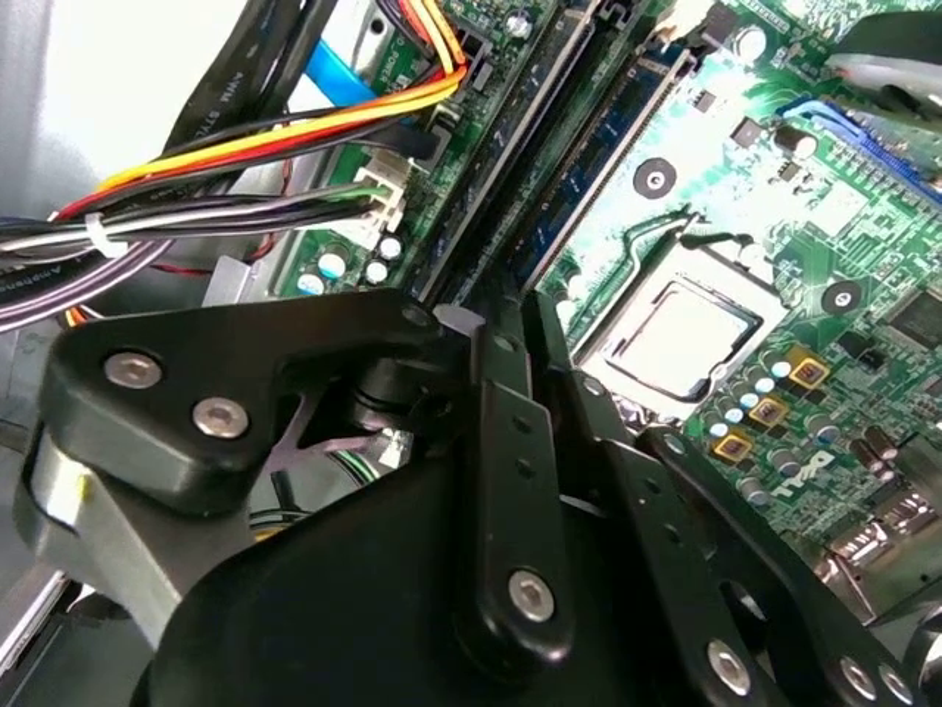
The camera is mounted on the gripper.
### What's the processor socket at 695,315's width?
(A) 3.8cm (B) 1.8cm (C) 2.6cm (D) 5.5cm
(D) 5.5cm

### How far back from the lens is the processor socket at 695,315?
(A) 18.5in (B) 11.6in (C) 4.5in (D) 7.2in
(D) 7.2in

